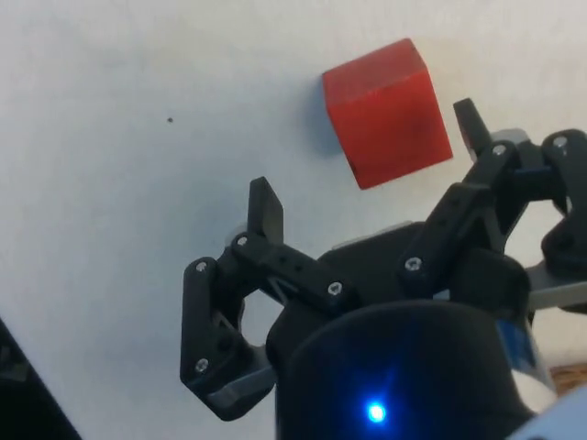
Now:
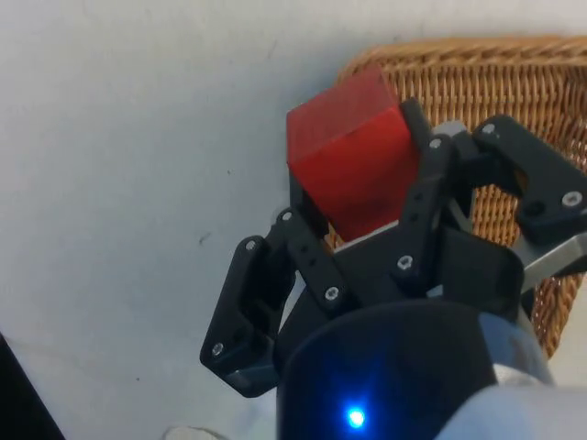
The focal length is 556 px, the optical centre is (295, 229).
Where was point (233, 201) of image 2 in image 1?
out of view
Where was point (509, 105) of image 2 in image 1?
out of view
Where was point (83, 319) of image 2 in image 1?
out of view
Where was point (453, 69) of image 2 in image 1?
out of view
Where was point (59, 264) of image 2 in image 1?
out of view
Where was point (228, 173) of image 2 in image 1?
out of view
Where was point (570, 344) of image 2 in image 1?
out of view
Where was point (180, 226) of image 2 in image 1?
out of view
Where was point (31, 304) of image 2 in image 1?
out of view
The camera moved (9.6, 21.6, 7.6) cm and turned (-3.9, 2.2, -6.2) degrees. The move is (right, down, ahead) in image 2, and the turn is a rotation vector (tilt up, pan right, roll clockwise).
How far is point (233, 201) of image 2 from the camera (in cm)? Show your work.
Match in image 1: out of view, so can't triangulate
Depth by eye ≈ 44.5 cm
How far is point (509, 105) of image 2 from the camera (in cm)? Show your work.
Match in image 1: out of view, so can't triangulate
Depth by eye ≈ 37.4 cm
